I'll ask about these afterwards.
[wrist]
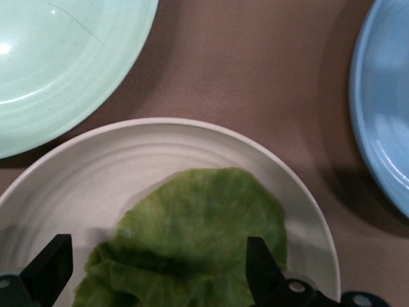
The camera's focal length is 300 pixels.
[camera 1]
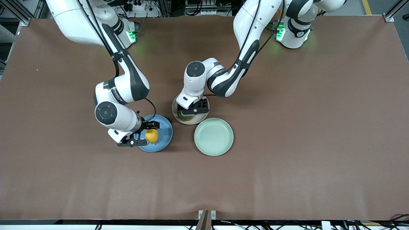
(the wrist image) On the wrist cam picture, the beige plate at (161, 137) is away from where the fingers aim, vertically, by six centimetres up.
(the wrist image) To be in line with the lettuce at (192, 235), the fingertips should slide two centimetres right.
